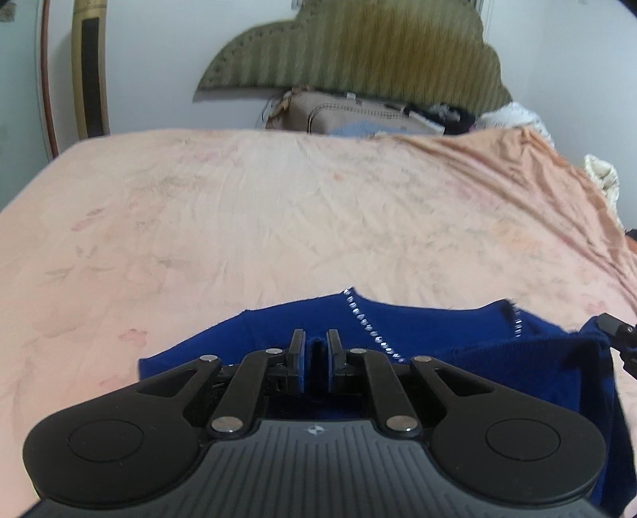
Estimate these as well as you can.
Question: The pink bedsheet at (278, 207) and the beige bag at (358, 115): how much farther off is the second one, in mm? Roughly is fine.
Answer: approximately 596 millimetres

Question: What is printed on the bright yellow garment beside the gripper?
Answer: The garment beside the gripper is blue rather than yellow, and no print is visible on it.

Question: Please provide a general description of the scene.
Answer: A black gripper is positioned over a bed covered with a pale pink sheet, with a dark blue garment lying in front of it. A striped, curved headboard stands at the far end of the bed, near a beige bag and some fabric items. The wall behind is pale.

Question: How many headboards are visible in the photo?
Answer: There is one headboard visible.

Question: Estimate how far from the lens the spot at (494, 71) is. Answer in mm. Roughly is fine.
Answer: approximately 1411 millimetres

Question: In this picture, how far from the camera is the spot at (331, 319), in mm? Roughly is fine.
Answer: approximately 238 millimetres

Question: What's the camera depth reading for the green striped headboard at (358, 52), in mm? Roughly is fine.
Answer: approximately 1148 millimetres

